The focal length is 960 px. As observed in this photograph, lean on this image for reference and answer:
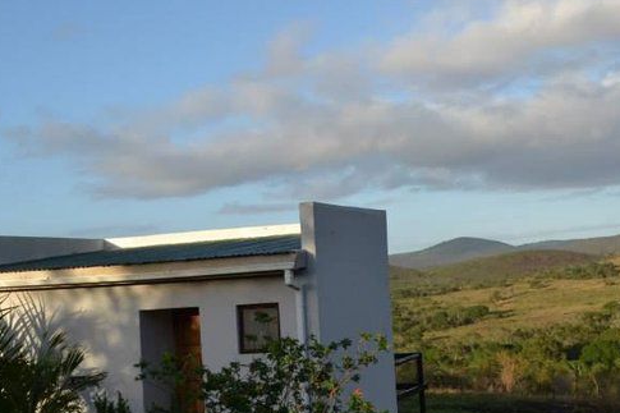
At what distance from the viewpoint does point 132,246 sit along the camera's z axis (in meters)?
18.6

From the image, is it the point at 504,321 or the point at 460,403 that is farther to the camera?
the point at 504,321

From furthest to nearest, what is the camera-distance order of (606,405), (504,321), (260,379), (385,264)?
1. (504,321)
2. (606,405)
3. (385,264)
4. (260,379)

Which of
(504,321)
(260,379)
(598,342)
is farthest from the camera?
(504,321)

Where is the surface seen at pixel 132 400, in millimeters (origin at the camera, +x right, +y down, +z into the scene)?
(-2480, 2717, 13726)

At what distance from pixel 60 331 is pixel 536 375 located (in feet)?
53.1

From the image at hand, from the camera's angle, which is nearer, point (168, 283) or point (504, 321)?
point (168, 283)

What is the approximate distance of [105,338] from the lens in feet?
46.2

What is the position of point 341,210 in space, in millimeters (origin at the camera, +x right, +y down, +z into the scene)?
(449, 54, 13464)

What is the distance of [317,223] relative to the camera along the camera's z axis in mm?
12633

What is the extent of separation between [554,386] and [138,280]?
16.3 meters

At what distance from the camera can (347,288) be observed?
13344 mm

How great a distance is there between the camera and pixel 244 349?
1309 cm

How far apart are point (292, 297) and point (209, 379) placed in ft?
10.2

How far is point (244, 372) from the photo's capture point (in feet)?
42.9

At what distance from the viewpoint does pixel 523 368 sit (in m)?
27.8

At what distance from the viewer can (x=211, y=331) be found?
43.6 feet

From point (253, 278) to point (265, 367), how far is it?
3.27m

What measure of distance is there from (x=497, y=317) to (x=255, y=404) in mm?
39103

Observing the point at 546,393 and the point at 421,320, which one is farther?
the point at 421,320

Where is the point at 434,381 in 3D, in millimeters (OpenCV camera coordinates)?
(3639, 5132, 28255)

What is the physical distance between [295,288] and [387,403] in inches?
123

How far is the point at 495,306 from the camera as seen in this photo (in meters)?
54.6
